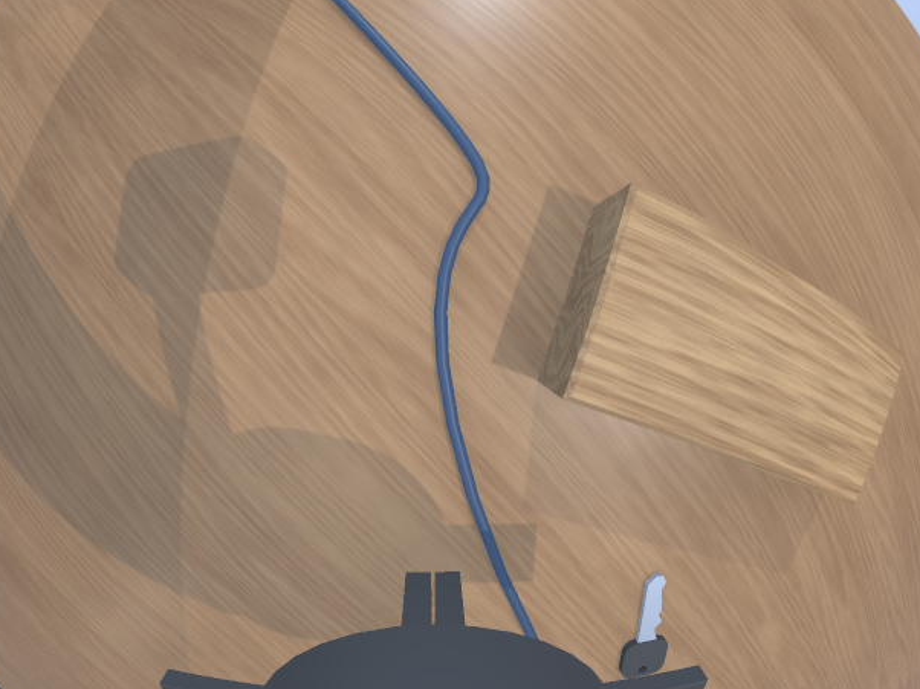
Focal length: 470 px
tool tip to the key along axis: 1.4 cm.
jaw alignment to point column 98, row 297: Left 11.9 cm; up 9.3 cm.
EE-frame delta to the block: Right 7.1 cm; up 7.7 cm; back 1.1 cm.
